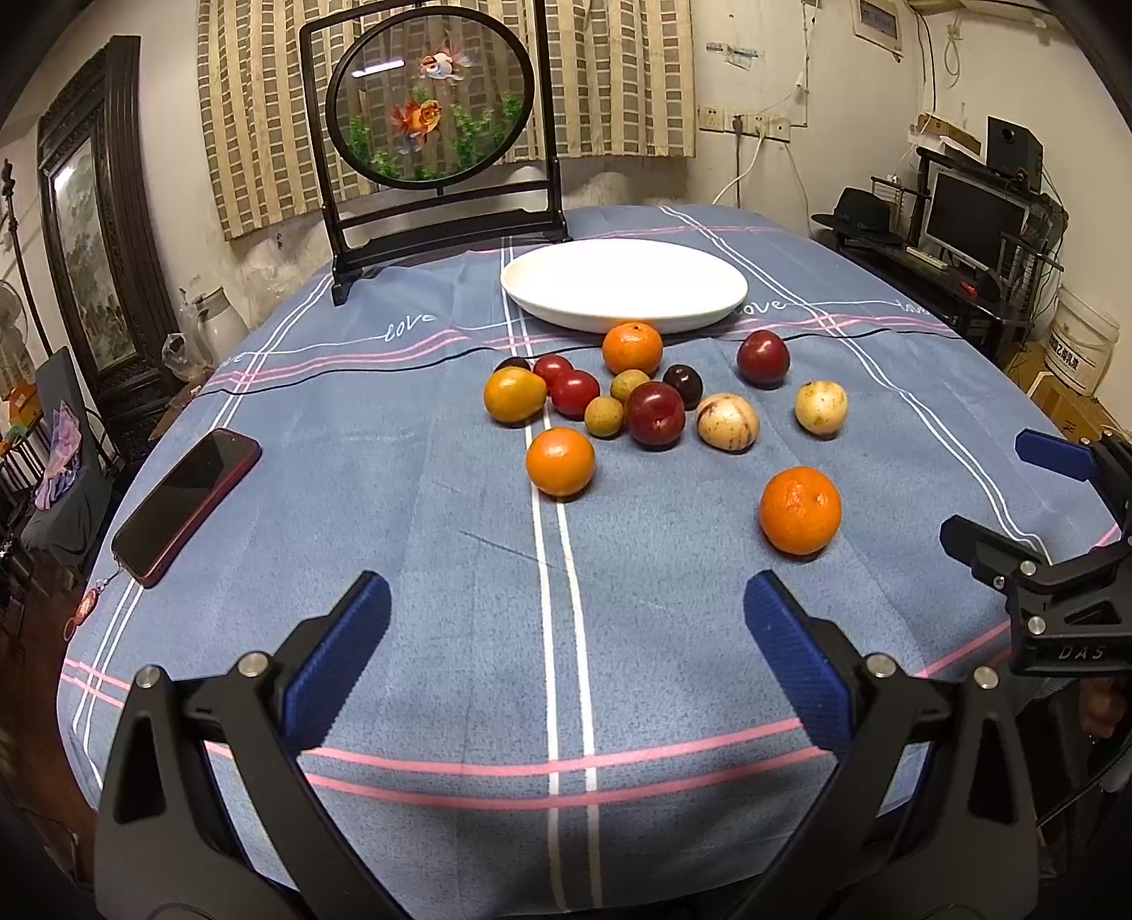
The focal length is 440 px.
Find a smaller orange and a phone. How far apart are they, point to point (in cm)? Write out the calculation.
Smaller orange: pixel (630, 346), depth ≈ 30.8 cm
Phone: pixel (210, 461), depth ≈ 27.1 cm
Difference across the image ≈ 35.2 cm
Depth difference = 30.8 - 27.1 = 3.7 cm
Total distance = √(difference across the image² + depth difference²) = √(35.2² + 3.7²) = 35.4 cm
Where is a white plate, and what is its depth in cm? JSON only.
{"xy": [591, 285], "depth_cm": 45.6}
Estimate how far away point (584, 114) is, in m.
0.931
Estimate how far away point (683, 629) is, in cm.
16.9
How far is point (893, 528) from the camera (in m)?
0.196
